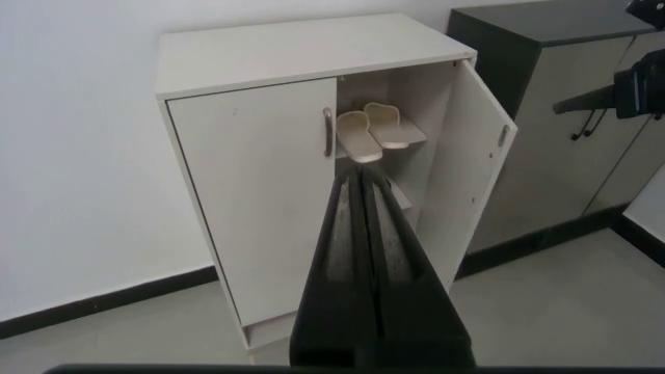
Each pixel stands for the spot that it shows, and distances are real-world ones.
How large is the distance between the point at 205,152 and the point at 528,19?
2.703ft

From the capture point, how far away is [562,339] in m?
1.137

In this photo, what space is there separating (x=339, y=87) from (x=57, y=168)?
2.362 ft

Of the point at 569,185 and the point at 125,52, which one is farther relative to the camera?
the point at 569,185

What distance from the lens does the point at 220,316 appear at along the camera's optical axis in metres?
1.124

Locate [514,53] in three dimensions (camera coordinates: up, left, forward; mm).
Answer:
(304, -403, 745)

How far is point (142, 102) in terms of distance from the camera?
30.54 inches

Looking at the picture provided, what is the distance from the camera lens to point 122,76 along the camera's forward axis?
2.396ft

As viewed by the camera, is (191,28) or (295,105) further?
(191,28)

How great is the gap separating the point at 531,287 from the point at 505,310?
6.26 inches

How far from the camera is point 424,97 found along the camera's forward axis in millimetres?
808

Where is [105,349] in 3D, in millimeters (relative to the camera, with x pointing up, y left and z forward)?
(-487, 697, 1040)

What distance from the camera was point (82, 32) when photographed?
0.663 m

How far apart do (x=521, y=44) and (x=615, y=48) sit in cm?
23.7

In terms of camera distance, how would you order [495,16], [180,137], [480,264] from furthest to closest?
[480,264]
[495,16]
[180,137]

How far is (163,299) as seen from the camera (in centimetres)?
115.2

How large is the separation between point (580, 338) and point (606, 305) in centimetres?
19.6

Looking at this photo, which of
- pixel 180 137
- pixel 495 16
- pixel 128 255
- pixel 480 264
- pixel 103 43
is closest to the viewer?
pixel 180 137

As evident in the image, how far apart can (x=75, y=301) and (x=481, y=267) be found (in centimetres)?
138.1

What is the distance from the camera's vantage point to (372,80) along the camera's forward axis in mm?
954

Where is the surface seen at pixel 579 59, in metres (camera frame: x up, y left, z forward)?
(0.289, -0.542, 0.740)

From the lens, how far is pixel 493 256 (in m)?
1.230
